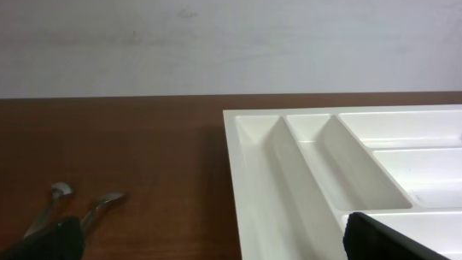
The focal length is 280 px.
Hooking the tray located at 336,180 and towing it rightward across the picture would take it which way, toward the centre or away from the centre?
away from the centre
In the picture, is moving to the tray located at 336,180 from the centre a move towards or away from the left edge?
away from
